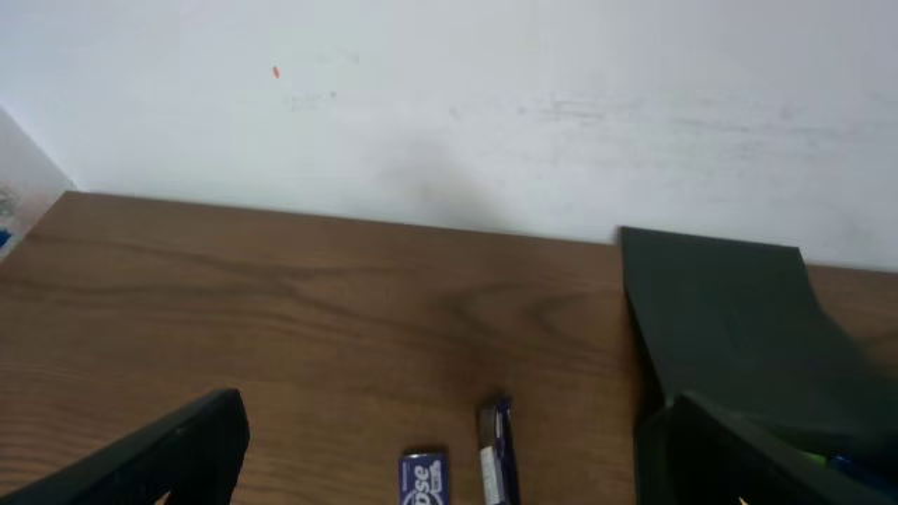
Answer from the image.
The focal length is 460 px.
What lateral offset do the fingertips have to make up to be aligned with the dark blue mint box at x=423, y=467? (Unit: inches) Leave out the unit. Positive means right. -0.9
Along the approach axis, how far is the dark blue mint box at x=423, y=467 ahead of the jaws? (Unit: inches) Leave out the unit. 7.1
vertical gripper-frame offset to the dark blue mint box at x=423, y=467? (Unit: inches) Leave out the unit. Positive means down. 9.5
